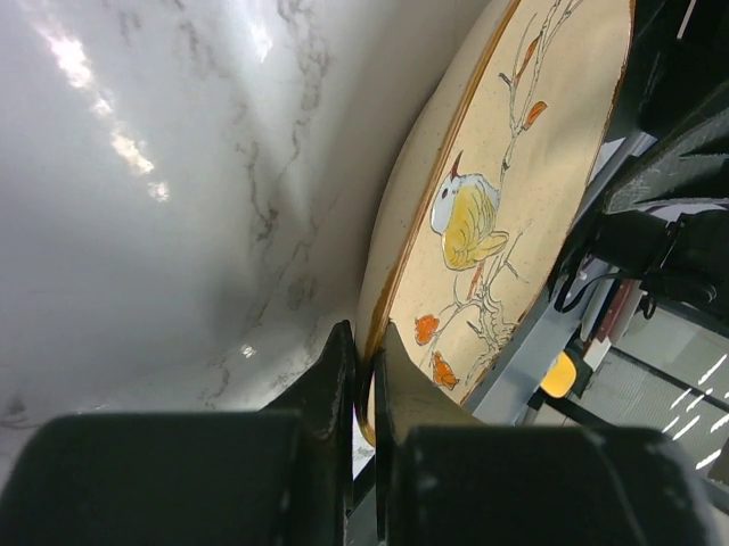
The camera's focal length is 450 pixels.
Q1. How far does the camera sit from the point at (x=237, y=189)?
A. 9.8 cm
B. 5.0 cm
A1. A

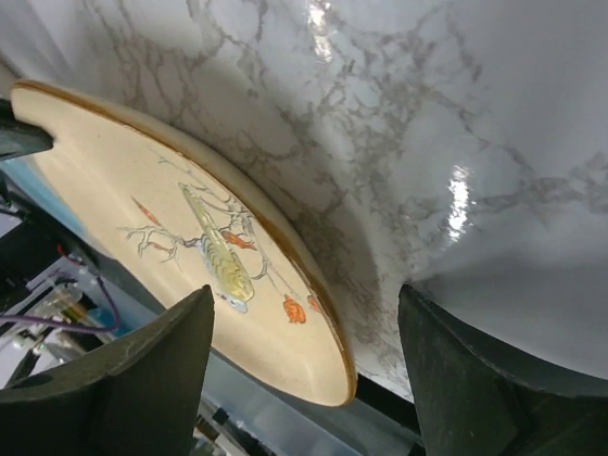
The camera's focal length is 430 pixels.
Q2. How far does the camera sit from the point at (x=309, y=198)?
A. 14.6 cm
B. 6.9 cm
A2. A

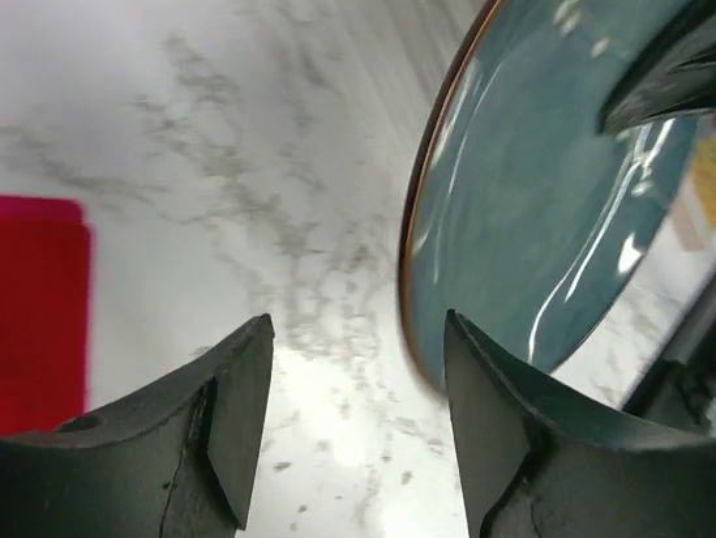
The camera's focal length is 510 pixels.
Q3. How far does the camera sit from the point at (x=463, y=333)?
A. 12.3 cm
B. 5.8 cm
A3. A

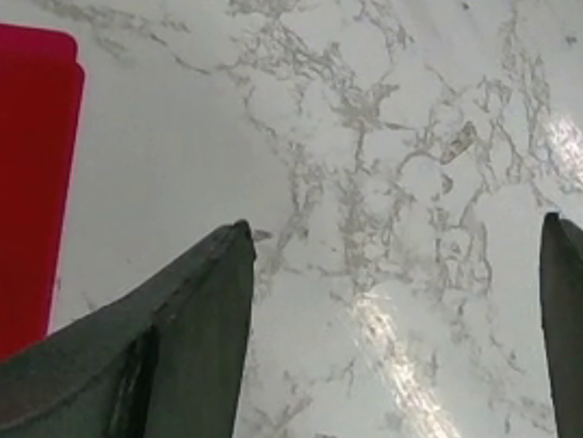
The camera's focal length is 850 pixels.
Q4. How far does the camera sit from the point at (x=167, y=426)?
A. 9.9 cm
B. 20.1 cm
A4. A

